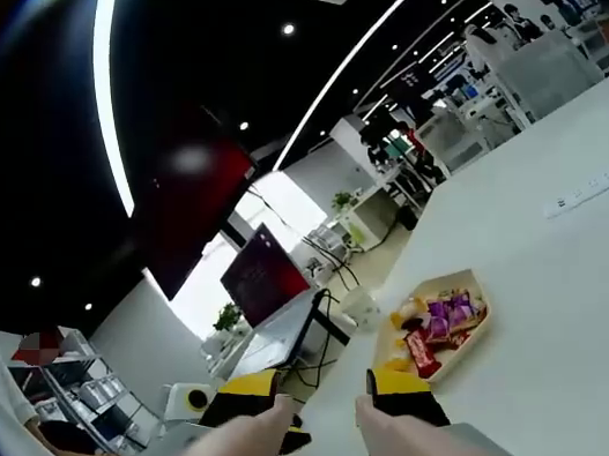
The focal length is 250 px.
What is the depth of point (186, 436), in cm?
4.7
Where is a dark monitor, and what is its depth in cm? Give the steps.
Pixel: (262, 279)
Edge pixels: (240, 251), (281, 306)
Apparent span = sqrt((281 - 240)^2 + (306 - 251)^2) = 69 px
True span ≈ 21.7 cm
Depth = focal length * true span / apparent span = 250 * 21.7 / 69 = 78.6 cm
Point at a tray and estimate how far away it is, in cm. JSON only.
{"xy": [462, 279], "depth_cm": 35.3}
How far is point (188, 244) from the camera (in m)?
0.634
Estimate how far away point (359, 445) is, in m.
0.259
